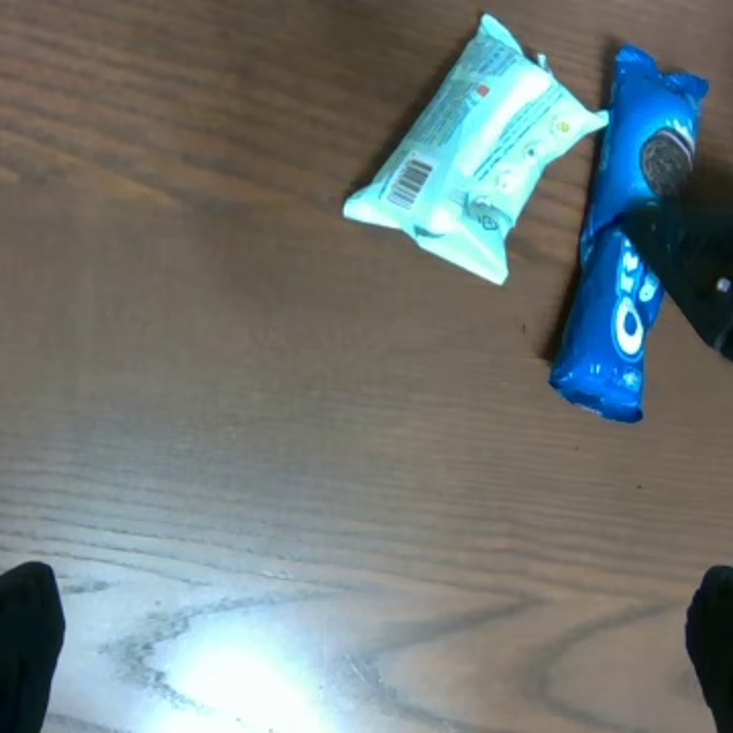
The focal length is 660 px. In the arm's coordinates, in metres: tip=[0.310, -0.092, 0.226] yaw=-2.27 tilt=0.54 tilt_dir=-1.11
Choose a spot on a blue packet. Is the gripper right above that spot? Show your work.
Blue packet: pixel (648, 139)
Where the gripper would land: (257, 451)
Offset right in the image: about 0.190 m
Offset up in the image: about 0.159 m
Image right, in the arm's axes = (cos(yaw), sin(yaw)) = (cos(-2.27), sin(-2.27)) = (-0.644, -0.765)
Image up, in the arm's axes = (-sin(yaw), cos(yaw)) = (0.765, -0.644)
Move = offset right * image right + offset up * image up = 0.190 * (-0.644, -0.765) + 0.159 * (0.765, -0.644) = (-0.001, -0.248) m
Goal = tip + move = (0.310, -0.092) + (-0.001, -0.248) = (0.309, -0.340) m
Length of the move = sqrt((-0.001)^2 + (-0.248)^2) = 0.248 m
Lined up (within 0.02 m)? 0.248 >= 0.02, so no
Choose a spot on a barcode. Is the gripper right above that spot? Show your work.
Barcode: pixel (410, 182)
Where the gripper would land: (257, 451)
Offset right in the image: about 0.066 m
Offset up in the image: about 0.128 m
Image right, in the arm's axes = (cos(yaw), sin(yaw)) = (cos(-2.27), sin(-2.27)) = (-0.644, -0.765)
Image up, in the arm's axes = (-sin(yaw), cos(yaw)) = (0.765, -0.644)
Move = offset right * image right + offset up * image up = 0.066 * (-0.644, -0.765) + 0.128 * (0.765, -0.644) = (0.055, -0.133) m
Goal = tip + move = (0.310, -0.092) + (0.055, -0.133) = (0.365, -0.225) m
Length of the move = sqrt(0.055^2 + (-0.133)^2) = 0.144 m
Lined up (within 0.02 m)? 0.144 >= 0.02, so no
